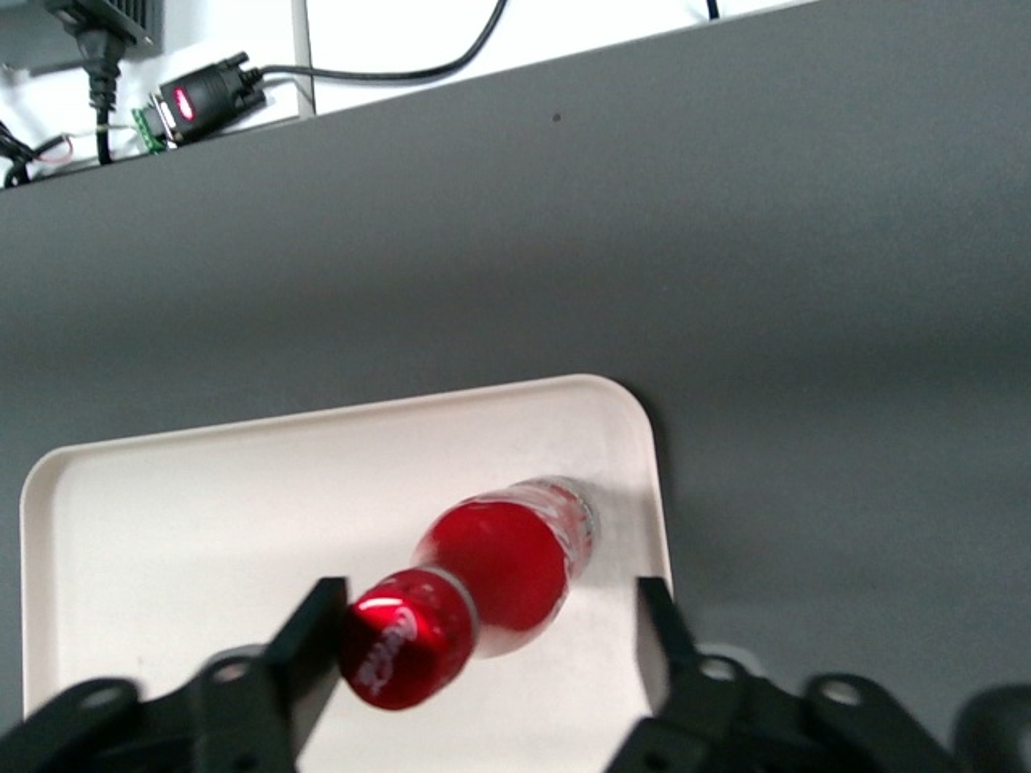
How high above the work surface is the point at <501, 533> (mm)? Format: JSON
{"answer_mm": 130}
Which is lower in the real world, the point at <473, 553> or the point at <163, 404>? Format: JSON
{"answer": "point at <163, 404>"}
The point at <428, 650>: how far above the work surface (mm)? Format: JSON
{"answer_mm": 184}
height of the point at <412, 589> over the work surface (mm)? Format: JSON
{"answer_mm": 178}
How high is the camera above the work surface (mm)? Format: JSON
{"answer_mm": 312}
